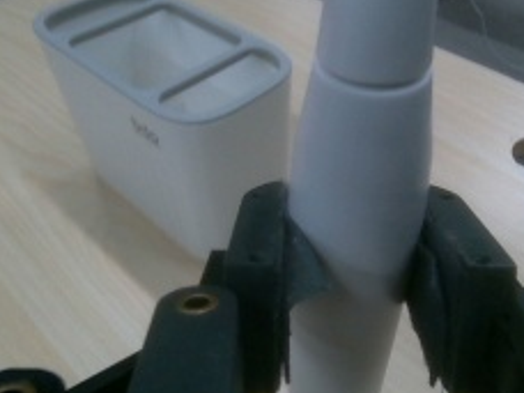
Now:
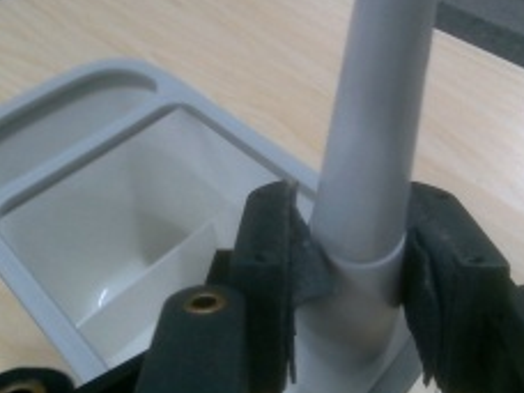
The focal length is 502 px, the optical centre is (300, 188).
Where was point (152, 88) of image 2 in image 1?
[156, 1]
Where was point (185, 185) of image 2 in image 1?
[172, 73]
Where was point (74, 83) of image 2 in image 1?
out of view
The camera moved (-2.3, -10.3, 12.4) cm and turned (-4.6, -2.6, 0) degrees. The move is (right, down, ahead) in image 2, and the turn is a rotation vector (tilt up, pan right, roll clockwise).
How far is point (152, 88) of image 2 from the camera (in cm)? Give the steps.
In image 1: (156, 1)
Lens distortion: small
Without the rotation = (156, 1) rotated by (4.6, 2.6, 0) degrees = (176, -44)
Shift in y = -44 - 88 = -132 px
Pixels from centre = -44 - 188 = -232 px
Depth = (focal length * move down - pixels from centre * move ahead) / shift = (502 * (-10.3) - (-232) * 12.4) / (-132) = (-5170.6 - (-2876.8)) / (-132) = -2293.8 / (-132) = 17.4 cm
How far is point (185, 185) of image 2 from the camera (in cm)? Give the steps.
In image 1: (172, 73)
Lens distortion: small
Without the rotation = (172, 73) rotated by (4.6, 2.6, 0) degrees = (193, 31)
Shift in y = 31 - 185 = -154 px
Pixels from centre = 31 - 188 = -157 px
Depth = (focal length * move down - pixels from centre * move ahead) / shift = (502 * (-10.3) - (-157) * 12.4) / (-154) = (-5170.6 - (-1946.8)) / (-154) = -3223.8 / (-154) = 20.9 cm
